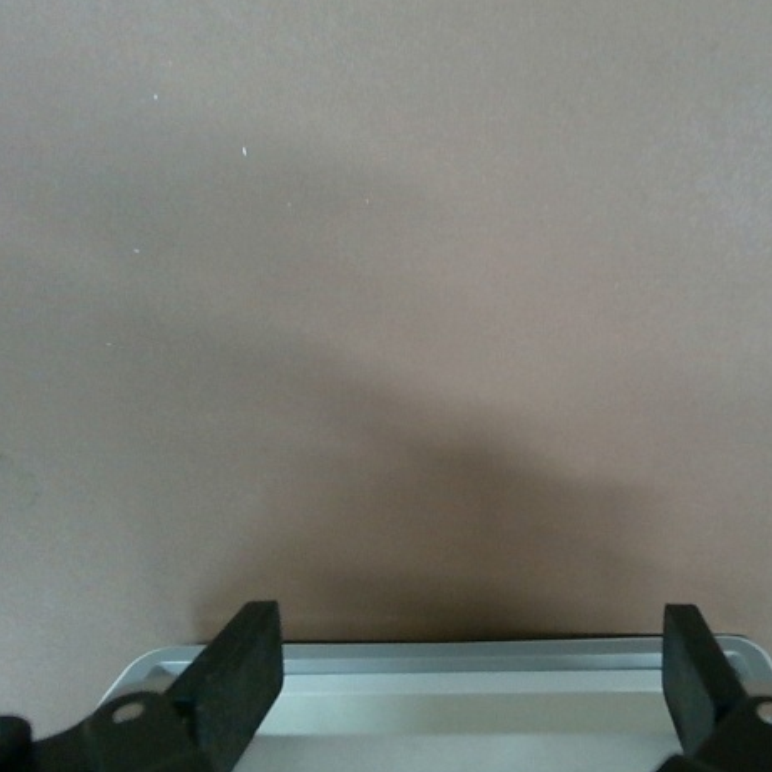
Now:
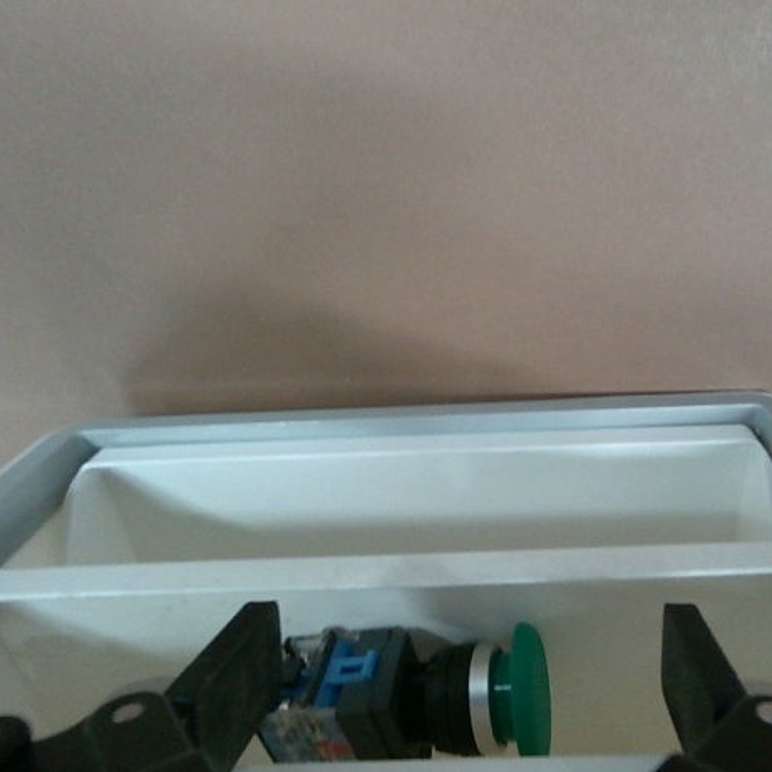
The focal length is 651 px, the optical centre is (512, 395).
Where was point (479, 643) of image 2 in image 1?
out of view
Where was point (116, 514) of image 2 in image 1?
hidden
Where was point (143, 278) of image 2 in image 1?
[226, 534]
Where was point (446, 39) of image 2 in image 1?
[487, 377]
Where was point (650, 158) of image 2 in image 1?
[643, 461]
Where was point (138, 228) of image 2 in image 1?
[227, 497]
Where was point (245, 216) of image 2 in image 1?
[316, 492]
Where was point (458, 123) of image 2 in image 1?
[493, 433]
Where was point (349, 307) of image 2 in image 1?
[395, 562]
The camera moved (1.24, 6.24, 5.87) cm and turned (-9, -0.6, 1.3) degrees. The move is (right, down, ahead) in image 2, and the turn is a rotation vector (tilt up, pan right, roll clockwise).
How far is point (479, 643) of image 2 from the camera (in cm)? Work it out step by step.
Same point in image 1: out of view, so can't triangulate
Depth ~ 18.6 cm
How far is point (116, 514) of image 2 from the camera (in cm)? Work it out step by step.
Same point in image 1: hidden, so can't triangulate
Depth ~ 24.6 cm
